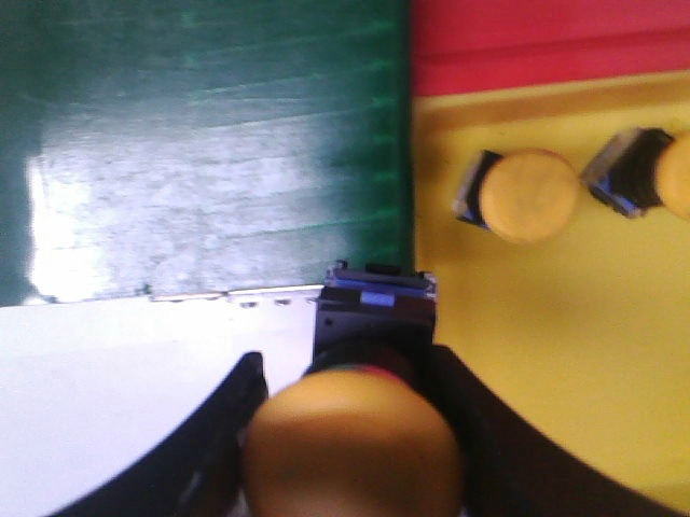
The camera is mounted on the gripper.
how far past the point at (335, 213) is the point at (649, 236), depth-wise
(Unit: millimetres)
In this image, the point at (649, 236) is behind the point at (335, 213) by roughly 67 millimeters.
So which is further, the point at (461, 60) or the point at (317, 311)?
Of the point at (461, 60) and the point at (317, 311), the one with the larger depth is the point at (461, 60).
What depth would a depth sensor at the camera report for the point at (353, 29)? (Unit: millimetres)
In this image, the depth of the point at (353, 29) is roughly 208 millimeters.
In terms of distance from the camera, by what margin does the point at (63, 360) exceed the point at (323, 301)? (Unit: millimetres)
The distance from the camera to the point at (63, 360) exceeds that to the point at (323, 301) by 185 millimeters.
